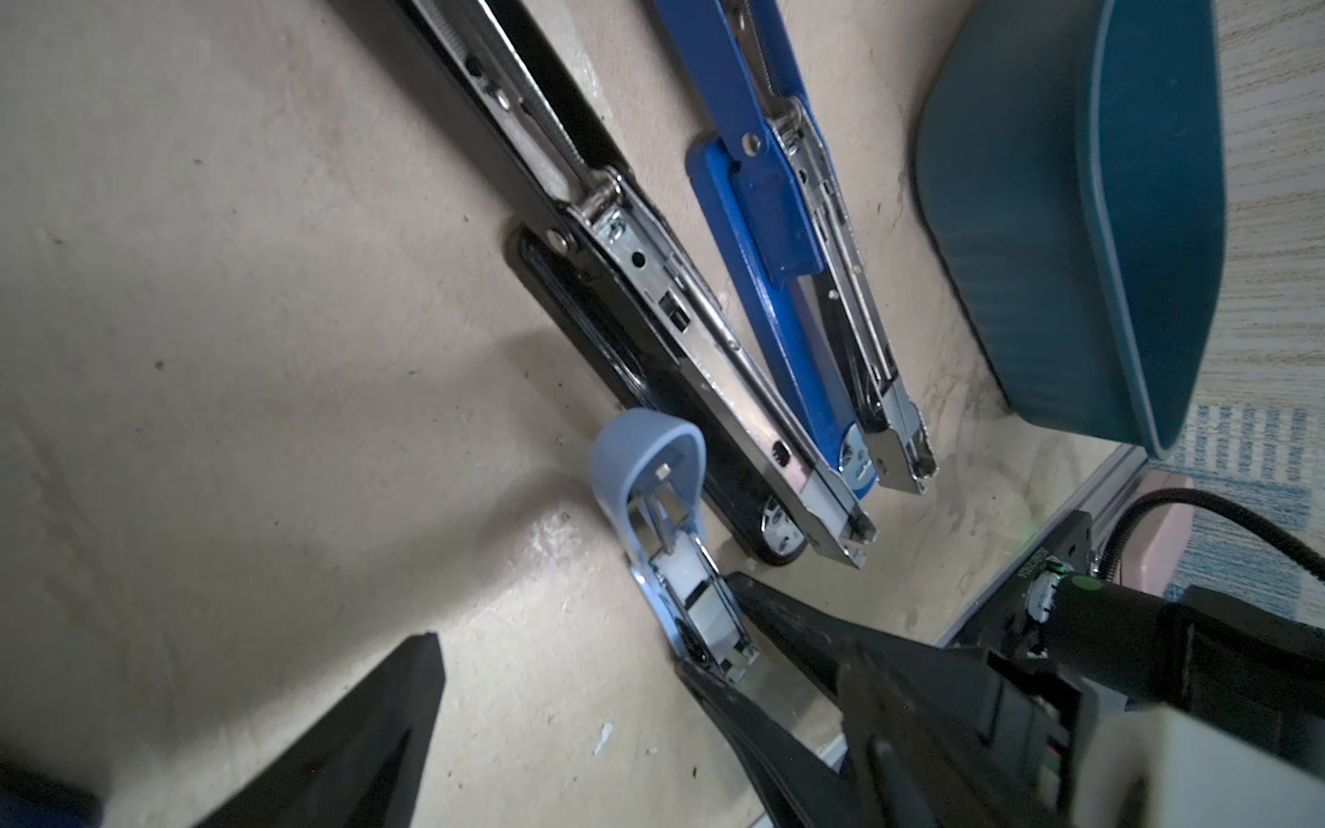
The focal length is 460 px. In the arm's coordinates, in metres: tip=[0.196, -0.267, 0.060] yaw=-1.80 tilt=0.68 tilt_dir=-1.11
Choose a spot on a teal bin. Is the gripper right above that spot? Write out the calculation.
Teal bin: pixel (1070, 153)
Spot straight below the gripper: (544, 578)
Error right in the picture ≈ 0.165 m
Error up in the picture ≈ 0.126 m
Picture right, in the arm's axes = (cos(yaw), sin(yaw)) = (cos(-1.80), sin(-1.80)) = (-0.227, -0.974)
Picture up, in the arm's axes = (-sin(yaw), cos(yaw)) = (0.974, -0.227)
Move = error right × picture right + error up × picture up = 0.165 × (-0.227, -0.974) + 0.126 × (0.974, -0.227) = (0.085, -0.189) m
Target = tip + move = (0.196, -0.267) + (0.085, -0.189) = (0.281, -0.456) m
Length of the move = √(0.085² + (-0.189)²) = 0.207 m
Lined up (within 0.02 m)? 0.207 ≥ 0.02, so no
